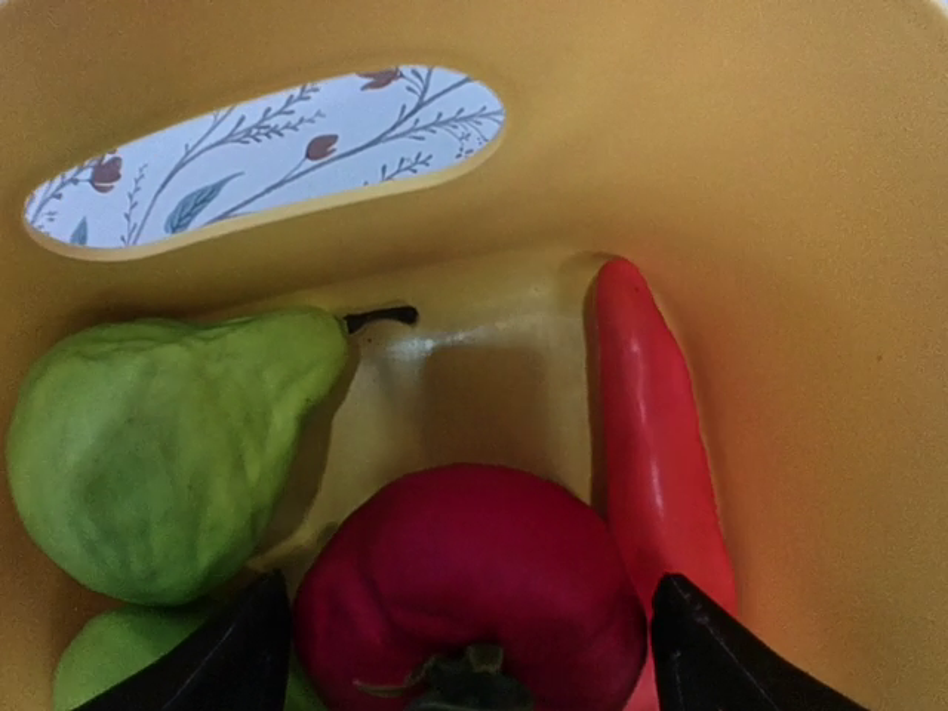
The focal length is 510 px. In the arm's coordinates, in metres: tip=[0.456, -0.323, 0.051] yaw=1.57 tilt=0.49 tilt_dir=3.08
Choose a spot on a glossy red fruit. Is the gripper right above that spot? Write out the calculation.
Glossy red fruit: pixel (465, 554)
Where the gripper would land: (471, 604)
Gap right in the picture ≈ -0.002 m
Gap up in the picture ≈ 0.017 m
Picture right, in the arm's axes = (cos(yaw), sin(yaw)) = (cos(1.57), sin(1.57)) = (0.001, 1.000)
Picture up, in the arm's axes = (-sin(yaw), cos(yaw)) = (-1.000, 0.001)
Move = gap right · picture right + gap up · picture up = -0.002 · (0.001, 1.000) + 0.017 · (-1.000, 0.001) = (-0.017, -0.002) m
Target = tip + move = (0.456, -0.323) + (-0.017, -0.002) = (0.439, -0.325) m
Length of the move = √((-0.017)² + (-0.002)²) = 0.017 m
Lined up (within 0.02 m)? 0.017 < 0.02, so yes
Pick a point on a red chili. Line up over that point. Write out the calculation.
Red chili: pixel (659, 510)
Where the gripper would land: (471, 604)
Gap right in the picture ≈ 0.044 m
Gap up in the picture ≈ 0.014 m
Picture right, in the arm's axes = (cos(yaw), sin(yaw)) = (cos(1.57), sin(1.57)) = (0.001, 1.000)
Picture up, in the arm's axes = (-sin(yaw), cos(yaw)) = (-1.000, 0.001)
Move = gap right · picture right + gap up · picture up = 0.044 · (0.001, 1.000) + 0.014 · (-1.000, 0.001) = (-0.014, 0.044) m
Target = tip + move = (0.456, -0.323) + (-0.014, 0.044) = (0.442, -0.279) m
Length of the move = √((-0.014)² + 0.044²) = 0.046 m
Lined up before moving (within 0.02 m)? 0.046 ≥ 0.02, so no
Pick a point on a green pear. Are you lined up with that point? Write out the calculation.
Green pear: pixel (153, 436)
Where the gripper would land: (471, 604)
Gap right in the picture ≈ -0.058 m
Gap up in the picture ≈ 0.036 m
Picture right, in the arm's axes = (cos(yaw), sin(yaw)) = (cos(1.57), sin(1.57)) = (0.001, 1.000)
Picture up, in the arm's axes = (-sin(yaw), cos(yaw)) = (-1.000, 0.001)
Move = gap right · picture right + gap up · picture up = -0.058 · (0.001, 1.000) + 0.036 · (-1.000, 0.001) = (-0.036, -0.058) m
Target = tip + move = (0.456, -0.323) + (-0.036, -0.058) = (0.420, -0.381) m
Length of the move = √((-0.036)² + (-0.058)²) = 0.068 m
Lined up (within 0.02 m)? 0.068 ≥ 0.02, so no
